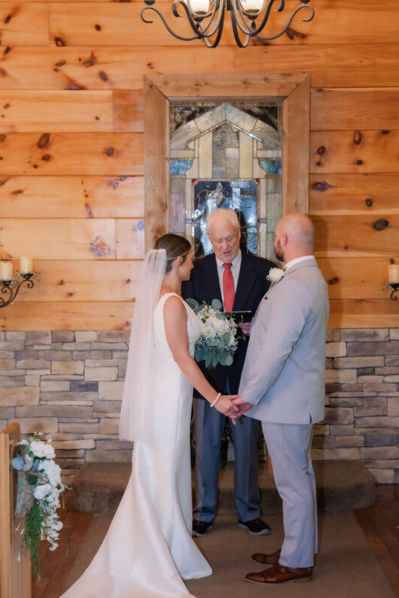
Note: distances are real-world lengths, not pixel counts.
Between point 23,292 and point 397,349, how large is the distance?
2582mm

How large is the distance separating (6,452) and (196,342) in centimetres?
145

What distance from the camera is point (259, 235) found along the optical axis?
5200 millimetres

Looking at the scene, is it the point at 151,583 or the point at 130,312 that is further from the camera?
the point at 130,312

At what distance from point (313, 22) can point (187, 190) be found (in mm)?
1388

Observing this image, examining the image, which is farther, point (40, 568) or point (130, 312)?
point (130, 312)

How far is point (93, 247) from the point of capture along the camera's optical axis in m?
5.10

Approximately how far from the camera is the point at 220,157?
521 cm

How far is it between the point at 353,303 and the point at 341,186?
80 cm

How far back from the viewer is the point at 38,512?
3.01 meters

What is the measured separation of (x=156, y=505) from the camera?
3.54 metres

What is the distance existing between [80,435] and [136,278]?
3.76 feet

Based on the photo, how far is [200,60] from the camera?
501 centimetres

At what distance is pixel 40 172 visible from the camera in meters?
5.07

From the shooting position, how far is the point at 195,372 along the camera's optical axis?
3.59 m

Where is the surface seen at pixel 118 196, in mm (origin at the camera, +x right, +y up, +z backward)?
(-549, 692, -5070)

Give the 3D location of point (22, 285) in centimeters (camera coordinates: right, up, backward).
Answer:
(-120, 9, -509)

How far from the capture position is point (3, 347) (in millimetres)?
5097

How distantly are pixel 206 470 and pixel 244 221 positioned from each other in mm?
1839

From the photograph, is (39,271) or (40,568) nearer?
(40,568)

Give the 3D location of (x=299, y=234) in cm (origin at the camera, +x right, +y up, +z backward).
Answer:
(47, 30, -348)
